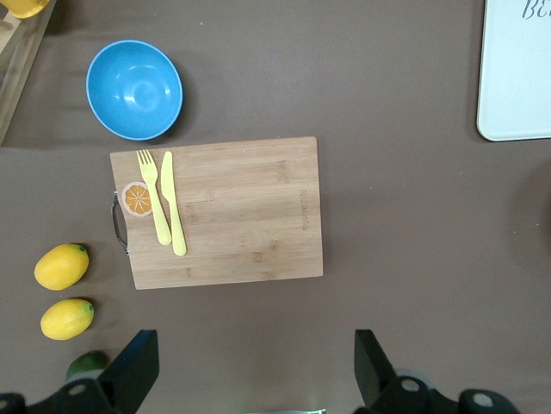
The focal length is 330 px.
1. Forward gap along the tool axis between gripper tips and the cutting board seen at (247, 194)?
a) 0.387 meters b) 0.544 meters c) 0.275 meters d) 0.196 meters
a
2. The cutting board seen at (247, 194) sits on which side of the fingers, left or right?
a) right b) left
b
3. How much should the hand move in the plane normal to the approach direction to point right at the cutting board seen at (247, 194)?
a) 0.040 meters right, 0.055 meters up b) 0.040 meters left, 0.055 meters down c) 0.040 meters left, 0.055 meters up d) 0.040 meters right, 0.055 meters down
c
